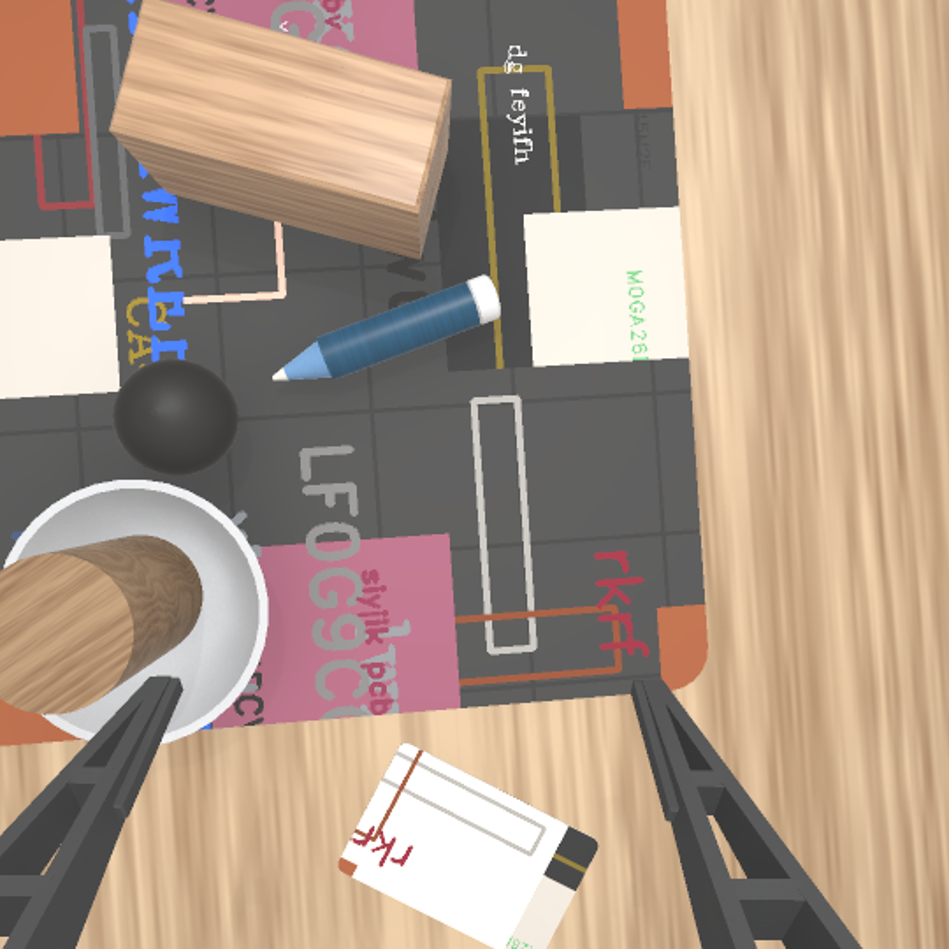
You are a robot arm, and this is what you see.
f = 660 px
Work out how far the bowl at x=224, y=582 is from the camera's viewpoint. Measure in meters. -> Around 0.240 metres
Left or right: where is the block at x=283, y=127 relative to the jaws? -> Left
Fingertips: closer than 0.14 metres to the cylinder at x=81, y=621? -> Yes
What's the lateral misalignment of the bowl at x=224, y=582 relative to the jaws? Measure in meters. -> Left 0.074 metres
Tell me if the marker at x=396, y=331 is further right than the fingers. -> No
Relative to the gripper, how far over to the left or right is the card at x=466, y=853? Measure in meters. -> Right 0.015 metres
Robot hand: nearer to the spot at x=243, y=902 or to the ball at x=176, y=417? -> The ball at x=176, y=417
